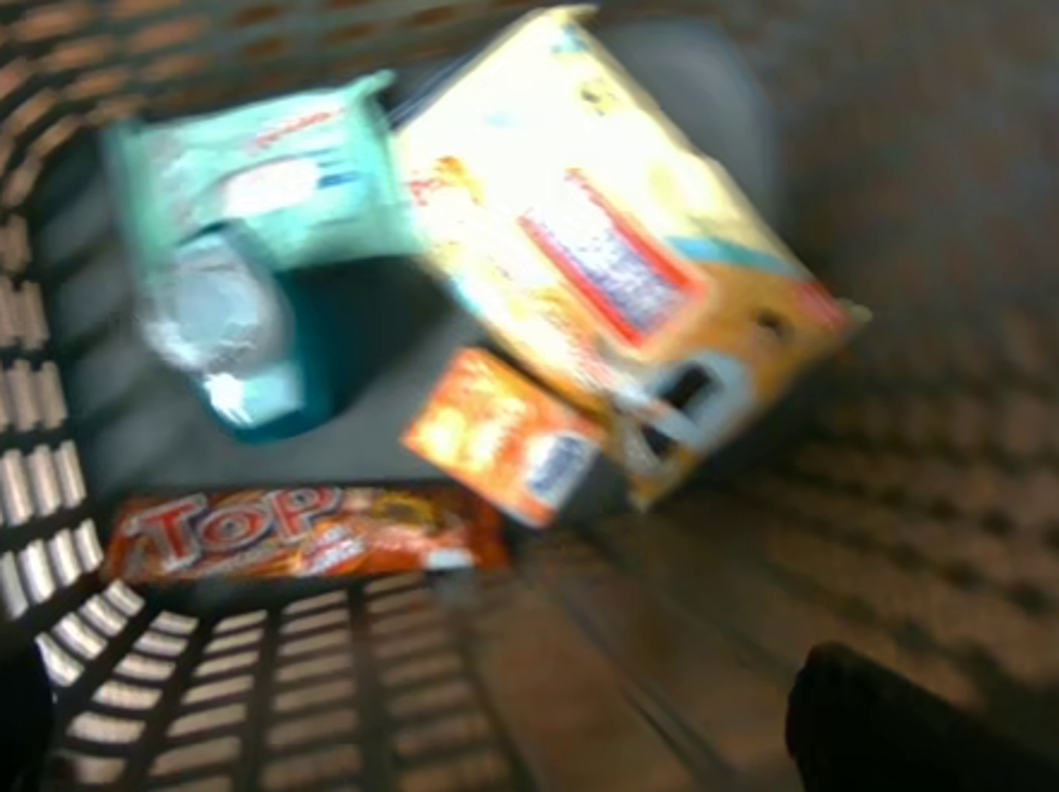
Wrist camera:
Is the width of the orange packet @ (498, 433) above 12cm? Answer yes or no. no
Length of the orange packet @ (498, 433), in centimeters? No need to be exact. 8
Where along the depth axis is the mint-green pack, counting from the camera, in centimeters? No need to be exact. 34
